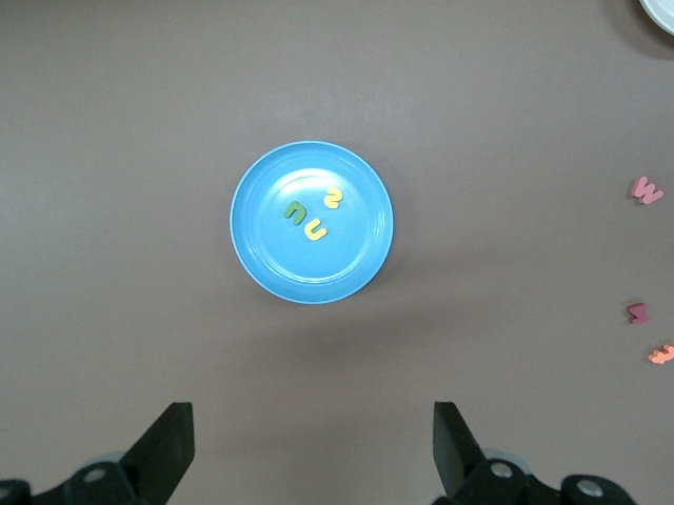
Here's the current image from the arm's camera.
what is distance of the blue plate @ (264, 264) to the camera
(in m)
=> 0.511
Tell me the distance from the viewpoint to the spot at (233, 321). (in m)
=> 0.538
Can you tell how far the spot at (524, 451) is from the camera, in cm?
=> 56.2
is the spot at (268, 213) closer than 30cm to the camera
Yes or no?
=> No
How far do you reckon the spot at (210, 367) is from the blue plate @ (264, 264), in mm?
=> 166
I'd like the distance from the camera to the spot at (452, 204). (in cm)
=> 51.0
